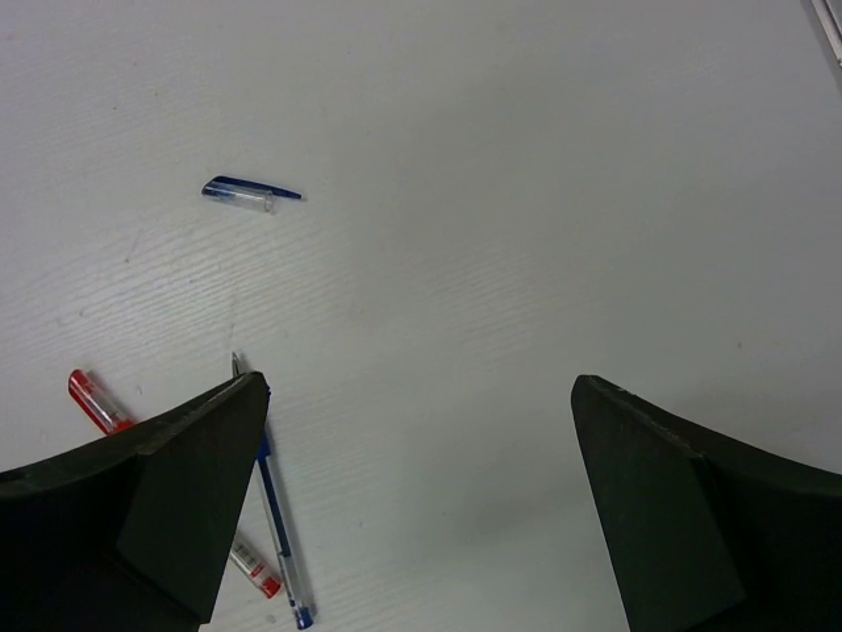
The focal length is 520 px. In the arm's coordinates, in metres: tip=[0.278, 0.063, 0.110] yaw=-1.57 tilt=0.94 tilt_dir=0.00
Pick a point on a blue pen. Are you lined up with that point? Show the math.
Blue pen: at (291, 576)
Going straight down, the gripper lands at: (421, 374)
Gap right in the picture ≈ -0.064 m
Gap up in the picture ≈ -0.097 m
Picture right, in the arm's axes = (cos(yaw), sin(yaw)) = (cos(-1.57), sin(-1.57)) = (0.001, -1.000)
Picture up, in the arm's axes = (-sin(yaw), cos(yaw)) = (1.000, 0.001)
Move = gap right × picture right + gap up × picture up = -0.064 × (0.001, -1.000) + (-0.097) × (1.000, 0.001) = (-0.097, 0.064) m
Target = tip + move = (0.278, 0.063) + (-0.097, 0.064) = (0.181, 0.127) m
Distance to move = √((-0.097)² + 0.064²) = 0.116 m
Lined up (within 0.02 m)? 0.116 ≥ 0.02, so no
